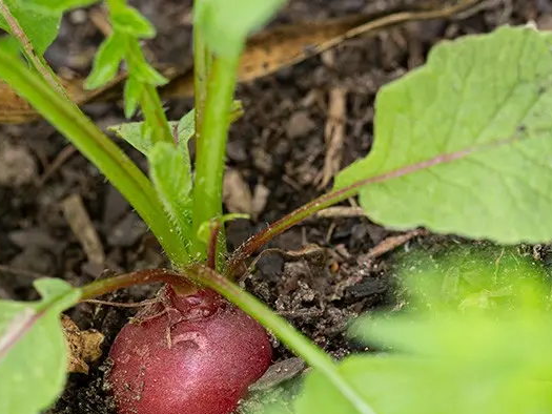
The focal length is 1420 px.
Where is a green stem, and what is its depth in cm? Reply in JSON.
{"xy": [300, 350], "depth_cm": 24.3}
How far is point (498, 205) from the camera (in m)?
0.247
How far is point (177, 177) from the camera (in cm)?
25.3
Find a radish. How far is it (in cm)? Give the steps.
Location: (185, 363)
Endpoints: (116, 402), (257, 323)
Size in the image = √((257 - 116)² + (402 - 323)²) = 162 px
True size ≈ 3.1 cm
Depth = focal length · true size / size in the image = 1420 · 3.1 / 162 = 27.2 cm
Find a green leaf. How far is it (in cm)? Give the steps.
Location: (172, 183)
Endpoints: (162, 142), (187, 239)
Size in the image = √((187 - 162)² + (239 - 142)²) = 100 px
True size ≈ 1.8 cm
Depth = focal length · true size / size in the image = 1420 · 1.8 / 100 = 25.6 cm
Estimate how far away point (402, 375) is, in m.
0.227
